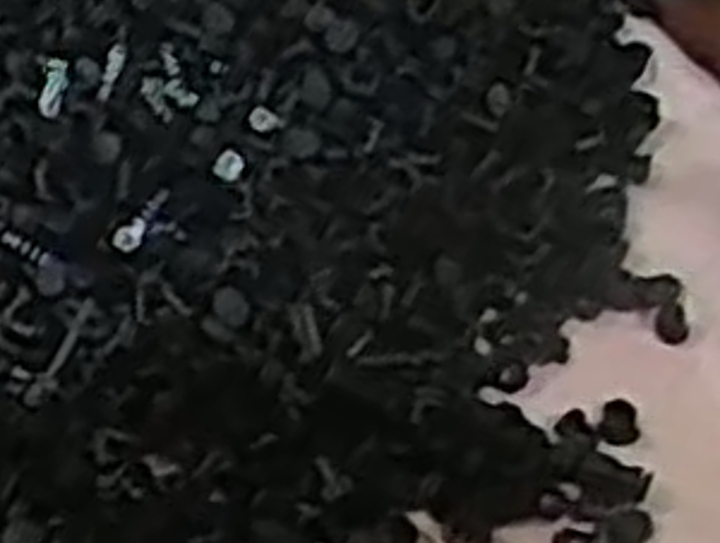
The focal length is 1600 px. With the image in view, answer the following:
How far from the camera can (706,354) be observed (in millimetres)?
509

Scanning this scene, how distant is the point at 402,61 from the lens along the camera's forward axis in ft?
1.774

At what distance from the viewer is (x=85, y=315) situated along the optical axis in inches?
19.73

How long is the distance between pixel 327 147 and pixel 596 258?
0.095 m

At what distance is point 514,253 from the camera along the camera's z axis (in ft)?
1.724

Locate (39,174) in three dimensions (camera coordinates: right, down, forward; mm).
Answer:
(-102, -30, 518)

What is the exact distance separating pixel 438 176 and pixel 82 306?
0.399 ft

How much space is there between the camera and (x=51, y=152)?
520mm

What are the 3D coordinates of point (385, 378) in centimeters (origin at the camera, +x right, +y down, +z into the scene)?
(0.8, 3.2, 48.5)

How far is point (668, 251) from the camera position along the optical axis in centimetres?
53.5

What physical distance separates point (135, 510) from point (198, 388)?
0.043 meters

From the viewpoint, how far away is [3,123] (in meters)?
0.525

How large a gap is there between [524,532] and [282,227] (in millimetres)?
122

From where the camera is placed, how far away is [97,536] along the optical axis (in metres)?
0.460

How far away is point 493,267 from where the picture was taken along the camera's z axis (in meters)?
0.523

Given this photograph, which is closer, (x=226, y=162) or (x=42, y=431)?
(x=42, y=431)

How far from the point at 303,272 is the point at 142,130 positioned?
0.078 meters

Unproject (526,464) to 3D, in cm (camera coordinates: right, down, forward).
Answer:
(5.0, 5.8, 47.6)

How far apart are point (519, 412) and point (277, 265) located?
0.287ft
